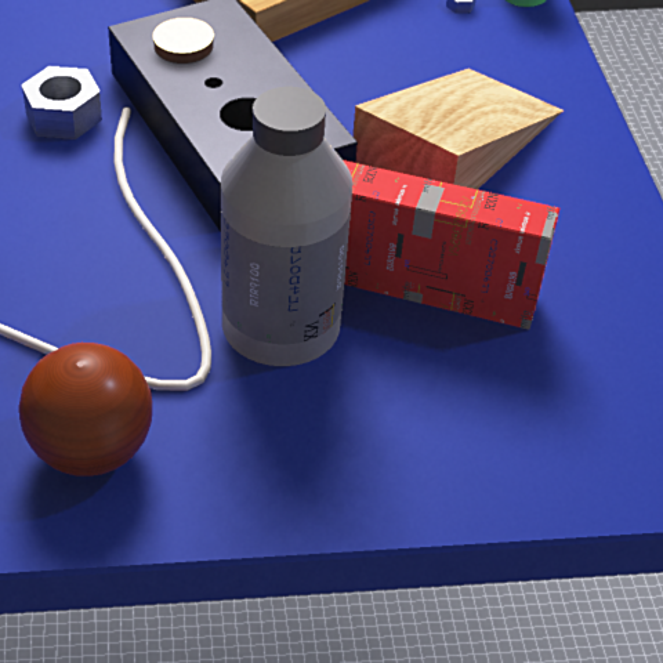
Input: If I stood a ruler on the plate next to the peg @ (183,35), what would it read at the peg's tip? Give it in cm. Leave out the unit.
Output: 0.7
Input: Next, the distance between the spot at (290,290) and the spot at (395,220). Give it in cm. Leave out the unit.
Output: 6.8
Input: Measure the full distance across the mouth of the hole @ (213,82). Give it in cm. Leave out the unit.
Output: 1.0
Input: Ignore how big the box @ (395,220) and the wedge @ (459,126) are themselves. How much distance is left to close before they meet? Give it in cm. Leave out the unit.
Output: 4.6
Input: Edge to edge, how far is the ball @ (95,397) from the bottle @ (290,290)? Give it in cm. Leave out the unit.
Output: 5.9
